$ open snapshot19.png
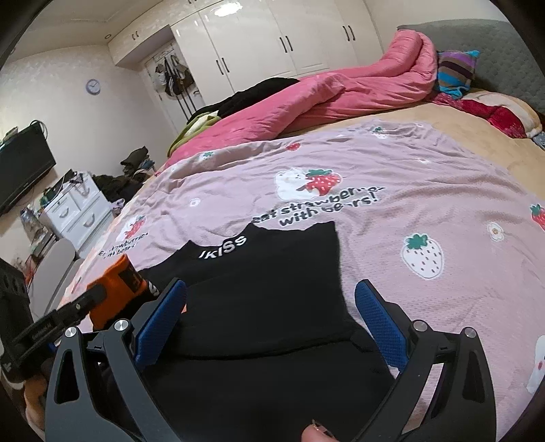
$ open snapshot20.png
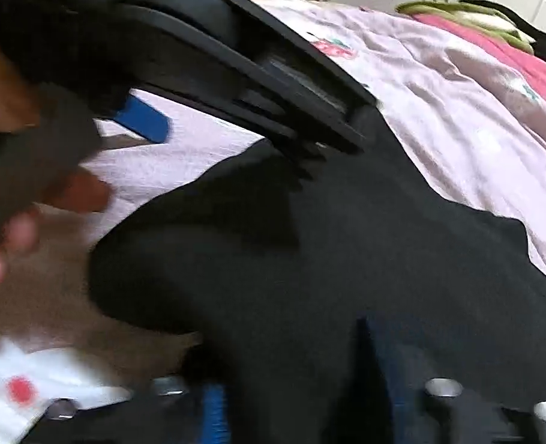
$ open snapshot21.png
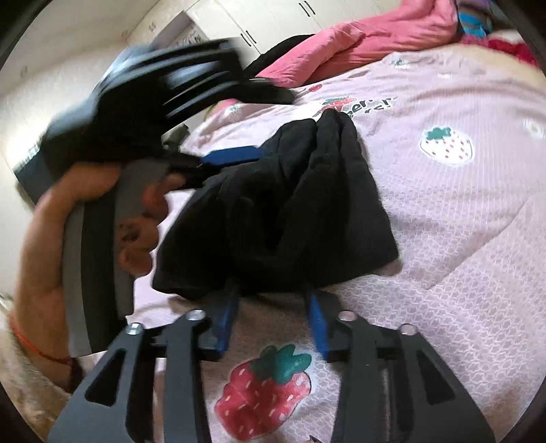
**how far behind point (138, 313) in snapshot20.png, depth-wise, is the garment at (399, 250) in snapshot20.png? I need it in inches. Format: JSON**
{"value_in": 1.7}

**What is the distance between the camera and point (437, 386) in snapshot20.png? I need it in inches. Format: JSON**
{"value_in": 2.9}

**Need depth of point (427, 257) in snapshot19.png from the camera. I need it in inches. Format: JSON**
{"value_in": 8.3}

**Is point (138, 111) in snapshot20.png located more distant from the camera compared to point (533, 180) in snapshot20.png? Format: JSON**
{"value": false}

